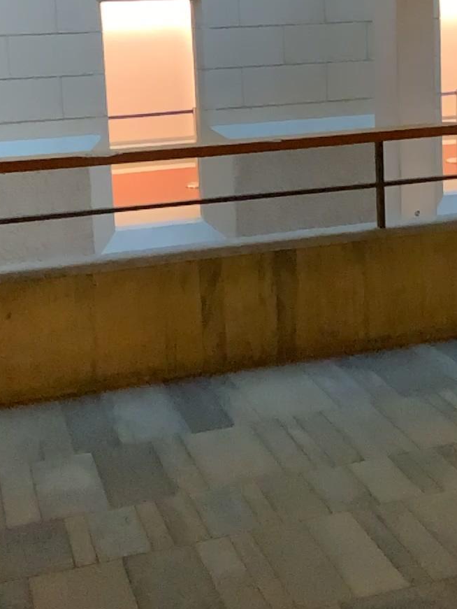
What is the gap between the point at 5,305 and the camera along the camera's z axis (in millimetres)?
4388

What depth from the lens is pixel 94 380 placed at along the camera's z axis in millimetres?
4538

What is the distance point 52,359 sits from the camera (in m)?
4.47

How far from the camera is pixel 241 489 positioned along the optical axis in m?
3.56

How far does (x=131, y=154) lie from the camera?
14.8ft

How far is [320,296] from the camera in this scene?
472cm

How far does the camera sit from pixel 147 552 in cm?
322

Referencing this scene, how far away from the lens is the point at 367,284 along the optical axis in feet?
15.7
